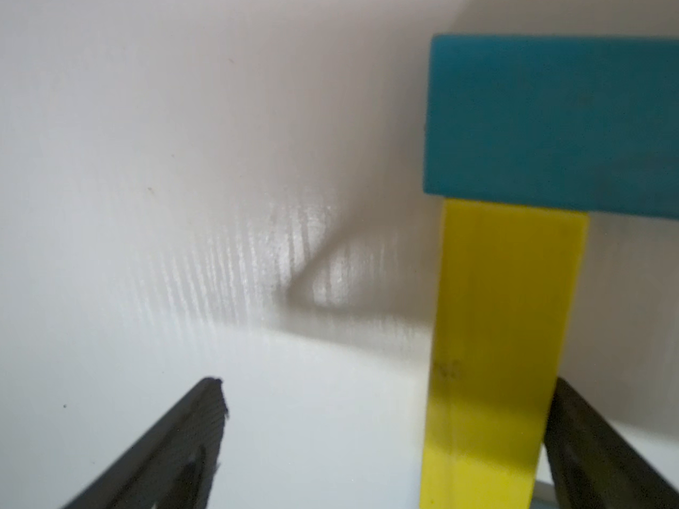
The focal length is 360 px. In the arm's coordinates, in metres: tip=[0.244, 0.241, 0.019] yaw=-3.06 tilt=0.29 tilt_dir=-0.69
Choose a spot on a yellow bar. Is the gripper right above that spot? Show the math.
Yellow bar: pixel (497, 356)
Where the gripper would land: (386, 368)
Gap right in the image ≈ 0.028 m
Gap up in the image ≈ 0.017 m
Image right, in the arm's axes = (cos(yaw), sin(yaw)) = (cos(-3.06), sin(-3.06)) = (-0.997, -0.082)
Image up, in the arm's axes = (-sin(yaw), cos(yaw)) = (0.082, -0.997)
Move = gap right × image right + gap up × image up = 0.028 × (-0.997, -0.082) + 0.017 × (0.082, -0.997) = (-0.027, -0.019) m
Goal = tip + move = (0.244, 0.241) + (-0.027, -0.019) = (0.217, 0.222) m
Distance to move = √((-0.027)² + (-0.019)²) = 0.033 m
Lined up (within 0.02 m)? 0.033 ≥ 0.02, so no
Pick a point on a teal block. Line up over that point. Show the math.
Teal block: pixel (602, 128)
Where the gripper would land: (386, 368)
Gap right in the image ≈ 0.043 m
Gap up in the image ≈ 0.068 m
Image right, in the arm's axes = (cos(yaw), sin(yaw)) = (cos(-3.06), sin(-3.06)) = (-0.997, -0.082)
Image up, in the arm's axes = (-sin(yaw), cos(yaw)) = (0.082, -0.997)
Move = gap right × image right + gap up × image up = 0.043 × (-0.997, -0.082) + 0.068 × (0.082, -0.997) = (-0.037, -0.071) m
Goal = tip + move = (0.244, 0.241) + (-0.037, -0.071) = (0.207, 0.170) m
Distance to move = √((-0.037)² + (-0.071)²) = 0.080 m
Lined up before moving (within 0.02 m)? 0.080 ≥ 0.02, so no
